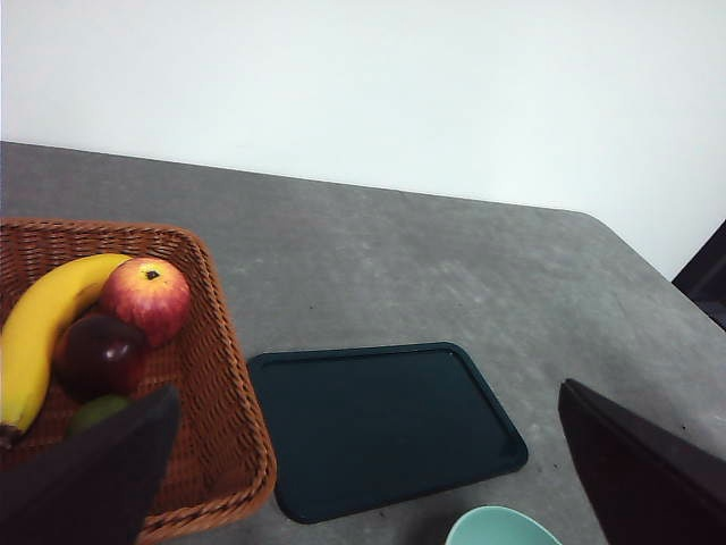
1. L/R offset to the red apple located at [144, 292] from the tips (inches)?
7.2in to the left
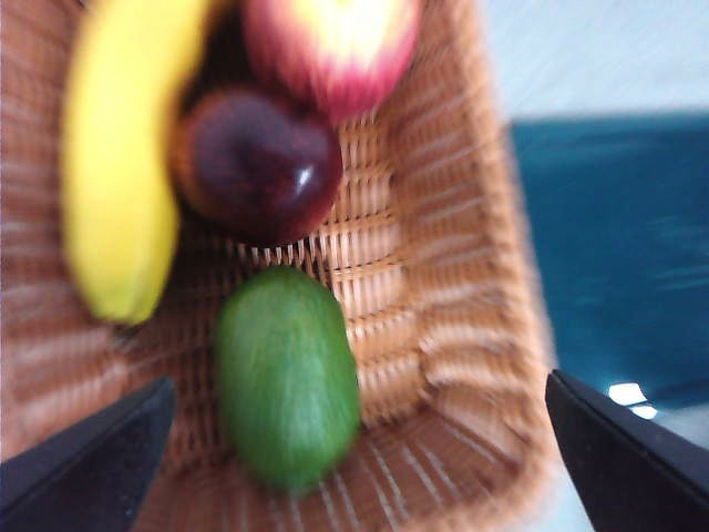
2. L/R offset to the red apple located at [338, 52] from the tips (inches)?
0.4in to the left
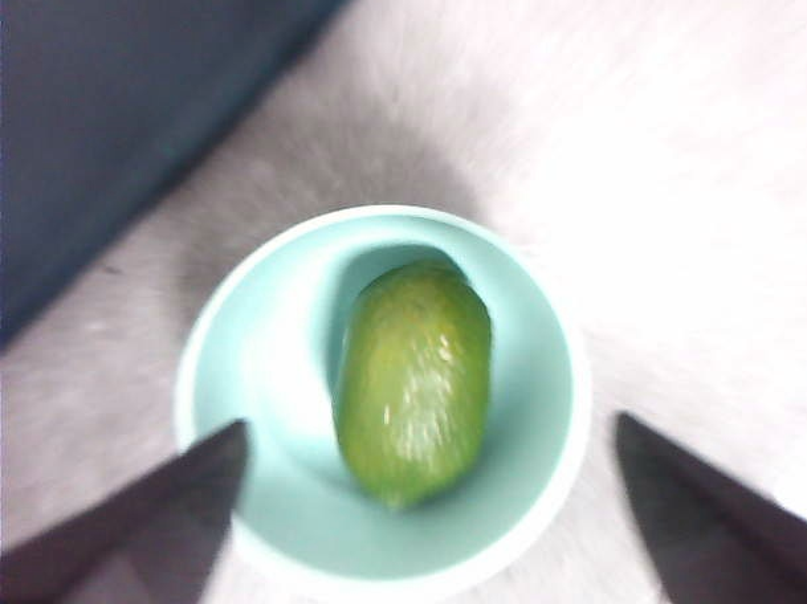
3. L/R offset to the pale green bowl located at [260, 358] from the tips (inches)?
2.7in to the left
